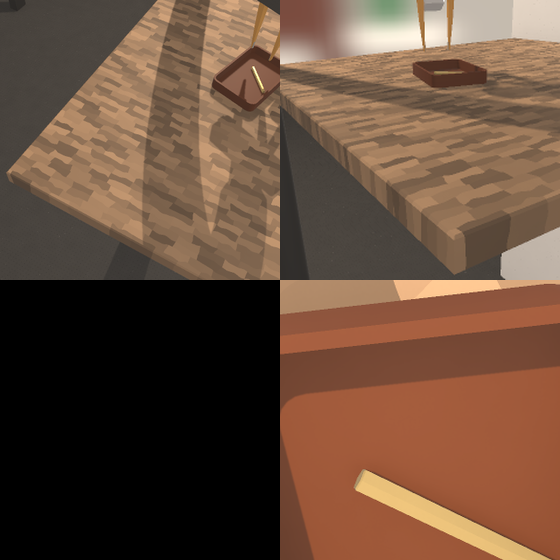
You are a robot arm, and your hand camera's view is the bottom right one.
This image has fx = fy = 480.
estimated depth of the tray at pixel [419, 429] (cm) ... 12.6
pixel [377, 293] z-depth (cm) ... 11.3
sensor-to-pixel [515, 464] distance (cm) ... 13.1
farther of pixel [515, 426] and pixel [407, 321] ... pixel [515, 426]
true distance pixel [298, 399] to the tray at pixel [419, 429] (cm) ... 3.2
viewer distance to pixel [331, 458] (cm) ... 12.9
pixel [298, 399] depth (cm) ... 12.1
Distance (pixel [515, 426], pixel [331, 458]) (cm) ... 5.0
